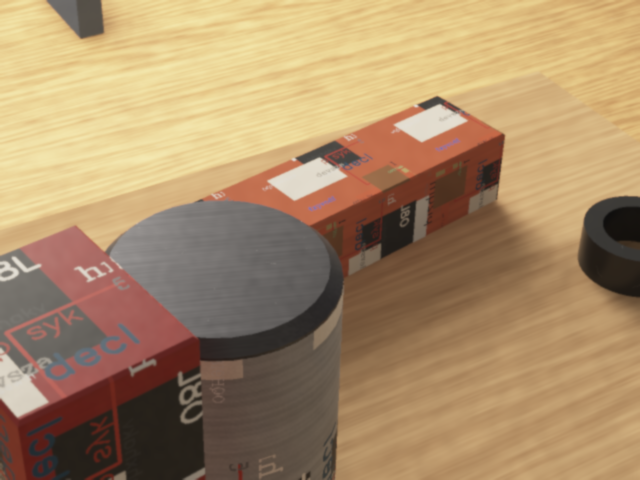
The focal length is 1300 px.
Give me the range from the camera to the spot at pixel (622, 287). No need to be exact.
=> The estimated depth of the spot at pixel (622, 287) from the camera is 55cm.
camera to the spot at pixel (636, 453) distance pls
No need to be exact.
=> From where the picture was taken, the spot at pixel (636, 453) is about 48cm away.
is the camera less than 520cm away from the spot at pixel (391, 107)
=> Yep.
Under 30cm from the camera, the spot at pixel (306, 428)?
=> Nope.
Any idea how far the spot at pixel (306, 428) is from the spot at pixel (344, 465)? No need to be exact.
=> Between the spot at pixel (306, 428) and the spot at pixel (344, 465), the distance is 9cm.
